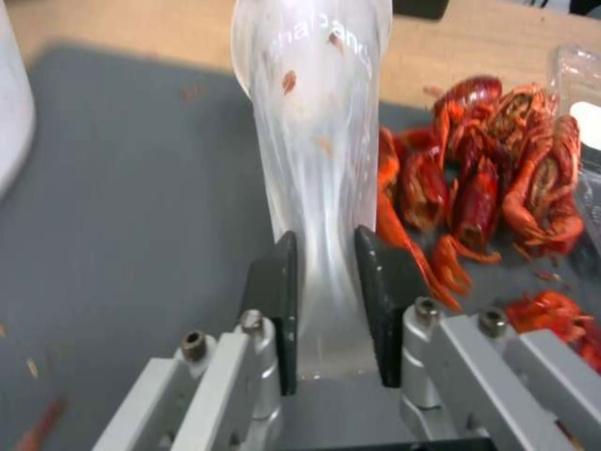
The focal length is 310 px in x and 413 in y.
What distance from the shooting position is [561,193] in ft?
0.559

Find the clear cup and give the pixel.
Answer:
(313, 138)

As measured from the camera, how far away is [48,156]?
19.1 centimetres

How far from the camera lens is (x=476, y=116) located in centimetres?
20.6

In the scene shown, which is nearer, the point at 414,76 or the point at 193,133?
the point at 193,133

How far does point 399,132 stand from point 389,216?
96mm

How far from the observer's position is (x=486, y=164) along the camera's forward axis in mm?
192

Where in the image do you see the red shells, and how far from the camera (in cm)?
[495,182], 18.7 cm

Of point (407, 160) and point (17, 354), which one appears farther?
point (407, 160)

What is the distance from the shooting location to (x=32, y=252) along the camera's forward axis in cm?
15.8

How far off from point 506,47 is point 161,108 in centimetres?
37.5

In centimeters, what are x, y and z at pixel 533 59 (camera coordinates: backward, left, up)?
(-34.3, -26.7, 14.4)

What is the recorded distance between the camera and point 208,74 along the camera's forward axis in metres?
0.250

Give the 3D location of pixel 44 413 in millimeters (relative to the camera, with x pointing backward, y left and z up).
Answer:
(-124, 105, -57)

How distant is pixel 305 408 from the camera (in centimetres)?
13.6

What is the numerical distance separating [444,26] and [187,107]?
0.308 m

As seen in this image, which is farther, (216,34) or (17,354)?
(216,34)

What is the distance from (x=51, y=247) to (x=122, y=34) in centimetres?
17.8

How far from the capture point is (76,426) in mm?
123
